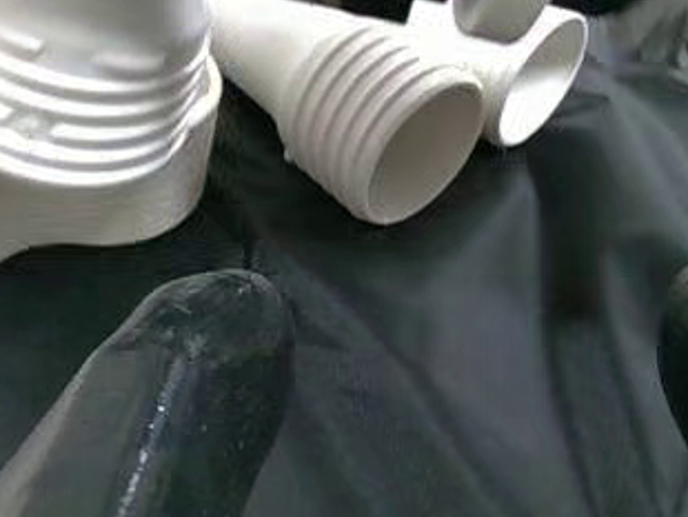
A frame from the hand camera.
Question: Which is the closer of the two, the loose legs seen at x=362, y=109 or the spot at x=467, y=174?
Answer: The loose legs seen at x=362, y=109.

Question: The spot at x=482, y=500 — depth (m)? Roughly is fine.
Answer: 0.21 m.

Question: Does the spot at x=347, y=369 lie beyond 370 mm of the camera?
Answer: No.

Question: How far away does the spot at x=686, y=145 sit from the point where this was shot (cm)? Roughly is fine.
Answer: 33 cm.

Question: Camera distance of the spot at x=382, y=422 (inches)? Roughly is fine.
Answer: 9 in.

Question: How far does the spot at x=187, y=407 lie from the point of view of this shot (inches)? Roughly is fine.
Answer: 3 in.

